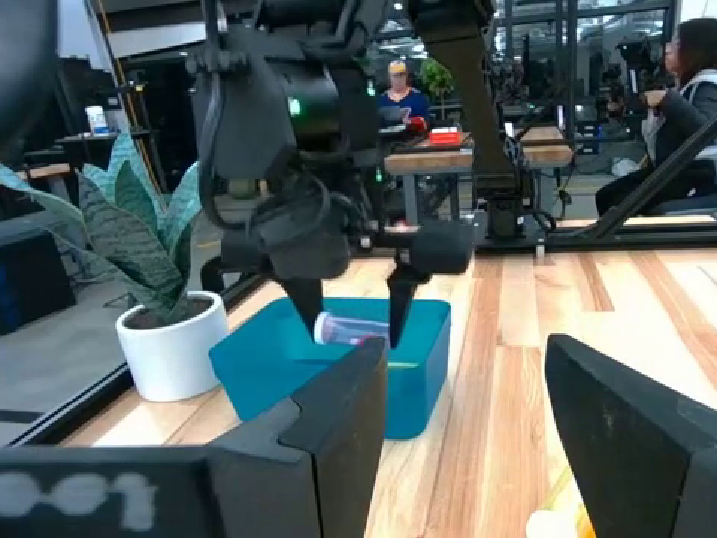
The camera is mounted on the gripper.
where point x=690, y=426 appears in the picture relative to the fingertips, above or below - Below.
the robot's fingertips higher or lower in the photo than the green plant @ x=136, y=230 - Lower.
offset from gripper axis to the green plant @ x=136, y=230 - 24.7 centimetres left and 4.5 centimetres down.
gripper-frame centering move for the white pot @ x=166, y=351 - 24.8 centimetres left and 16.0 centimetres down.
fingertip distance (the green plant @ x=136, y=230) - 37.7 centimetres.
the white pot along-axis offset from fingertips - 28.9 centimetres.
